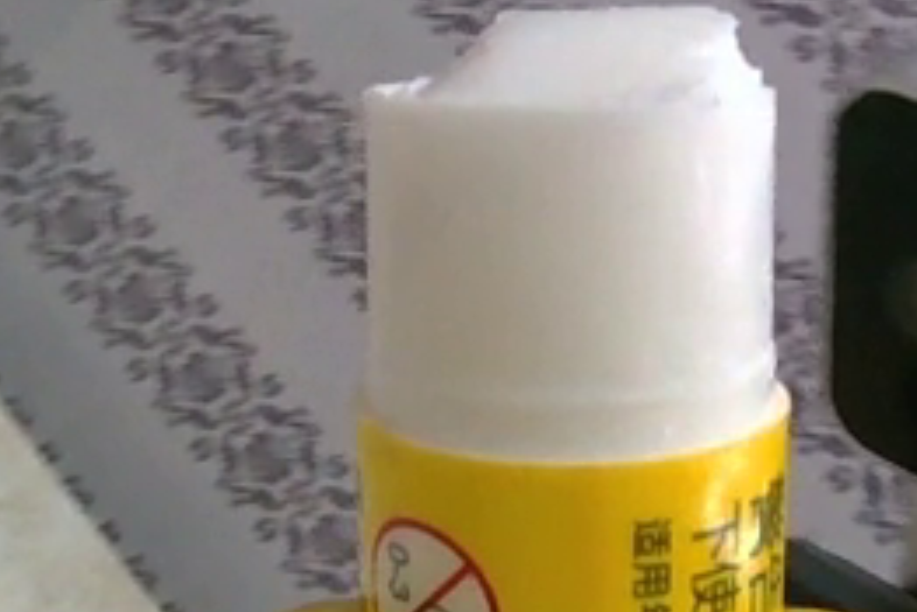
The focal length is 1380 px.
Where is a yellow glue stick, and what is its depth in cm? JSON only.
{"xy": [575, 410], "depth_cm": 7.2}
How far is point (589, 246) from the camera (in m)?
0.07
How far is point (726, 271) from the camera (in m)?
0.08
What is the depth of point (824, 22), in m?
0.71
